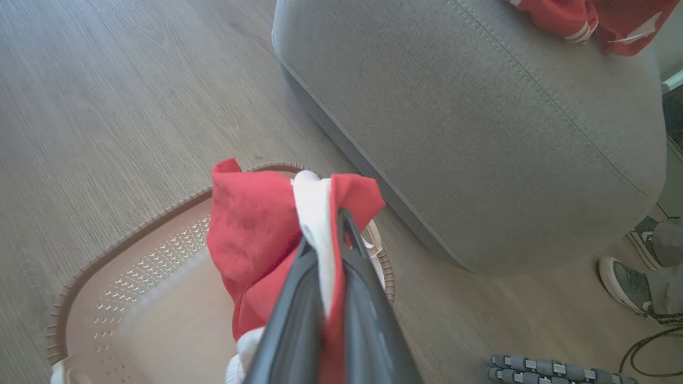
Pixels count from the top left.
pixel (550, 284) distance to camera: 23.5 inches
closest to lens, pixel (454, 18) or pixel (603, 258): pixel (454, 18)
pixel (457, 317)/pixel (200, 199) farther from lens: pixel (457, 317)
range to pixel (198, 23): 21.8 inches
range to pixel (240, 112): 19.6 inches
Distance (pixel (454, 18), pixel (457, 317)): 18.9 inches
